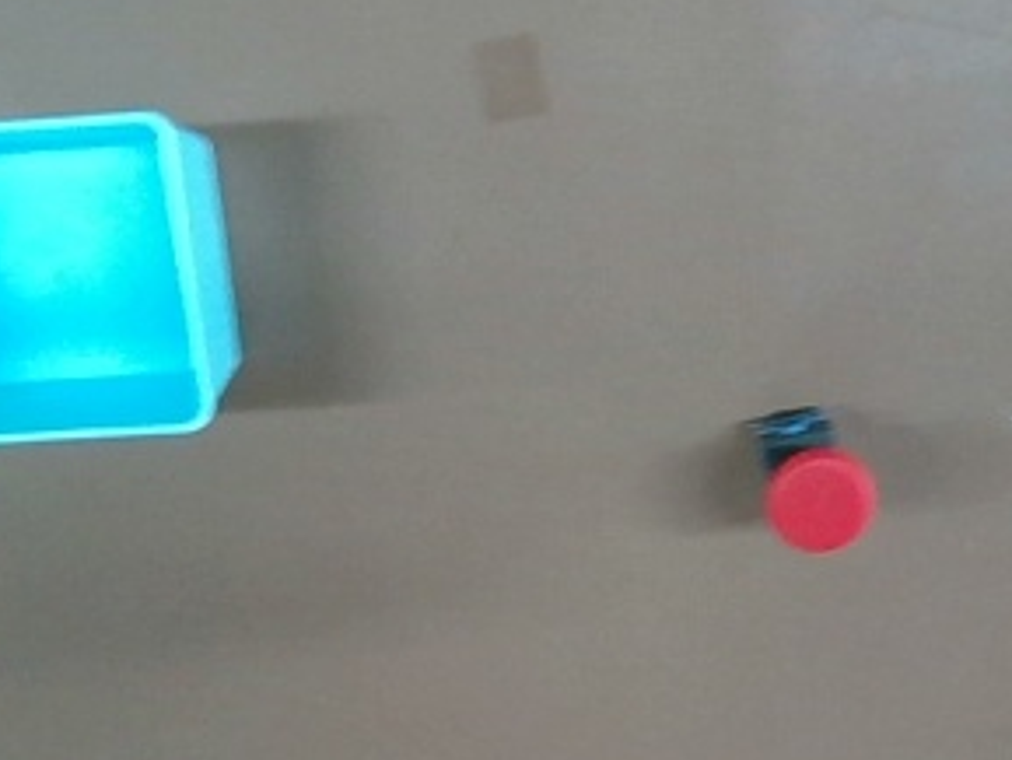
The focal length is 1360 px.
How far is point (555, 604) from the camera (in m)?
0.57
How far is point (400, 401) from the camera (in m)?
0.55
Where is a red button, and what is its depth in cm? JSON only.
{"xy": [821, 499], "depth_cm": 50.3}
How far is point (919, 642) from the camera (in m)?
0.58
